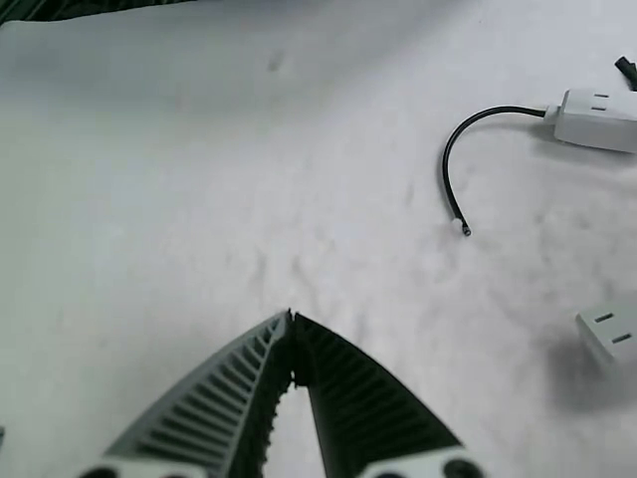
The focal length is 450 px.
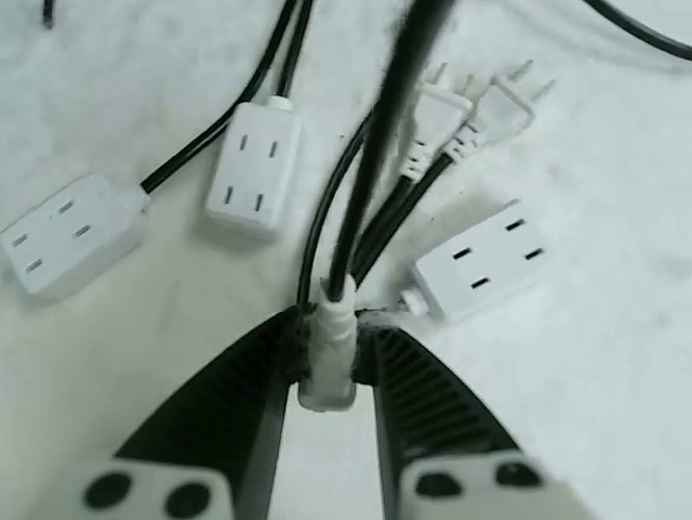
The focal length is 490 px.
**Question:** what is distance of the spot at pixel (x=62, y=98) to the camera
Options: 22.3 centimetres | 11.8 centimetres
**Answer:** 22.3 centimetres

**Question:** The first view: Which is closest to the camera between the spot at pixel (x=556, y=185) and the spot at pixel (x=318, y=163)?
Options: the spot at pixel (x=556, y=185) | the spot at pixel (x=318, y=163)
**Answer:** the spot at pixel (x=556, y=185)

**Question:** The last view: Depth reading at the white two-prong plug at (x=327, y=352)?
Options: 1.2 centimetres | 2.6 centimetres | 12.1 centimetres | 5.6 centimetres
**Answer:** 12.1 centimetres

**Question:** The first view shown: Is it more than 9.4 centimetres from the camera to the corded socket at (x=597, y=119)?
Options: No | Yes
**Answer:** Yes

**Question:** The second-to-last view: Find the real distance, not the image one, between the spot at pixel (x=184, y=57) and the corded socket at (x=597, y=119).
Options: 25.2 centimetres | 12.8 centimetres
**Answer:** 25.2 centimetres

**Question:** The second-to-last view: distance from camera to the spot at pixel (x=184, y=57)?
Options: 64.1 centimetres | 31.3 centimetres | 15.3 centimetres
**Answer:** 31.3 centimetres

